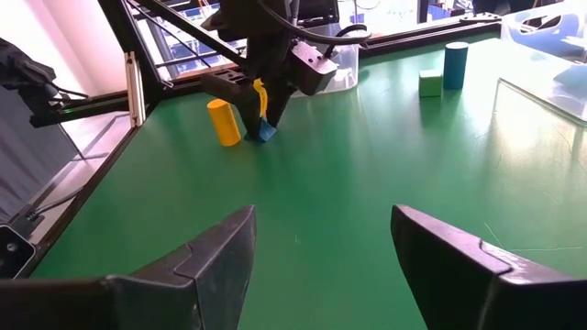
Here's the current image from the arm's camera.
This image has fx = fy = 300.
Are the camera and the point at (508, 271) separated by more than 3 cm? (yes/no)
Yes.
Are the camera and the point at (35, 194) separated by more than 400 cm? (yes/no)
No.
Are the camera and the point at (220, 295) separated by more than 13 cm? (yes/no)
No.
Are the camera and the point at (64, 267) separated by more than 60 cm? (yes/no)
No.
